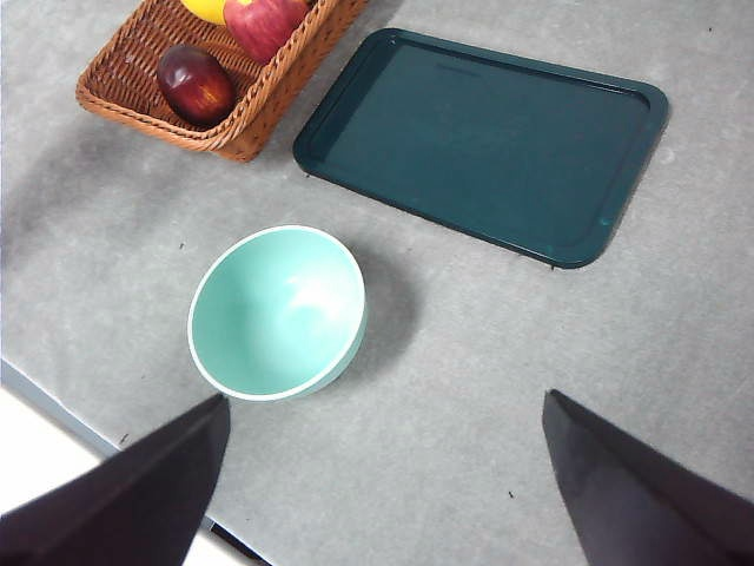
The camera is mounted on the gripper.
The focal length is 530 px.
From the wrist cam's point of view, where is the dark green tray at (484, 142) relative to the gripper's aim, horizontally and vertically? 7.7 cm right; 2.3 cm up
How far does the teal bowl at (278, 311) sit to either side of the jaws? 8.2 cm left
how far is the teal bowl at (278, 311) in front of gripper along the direction its pointing 26.0 cm
The dark green tray at (484, 142): how far in front of the fingers, along the direction the hand points? 32.6 cm
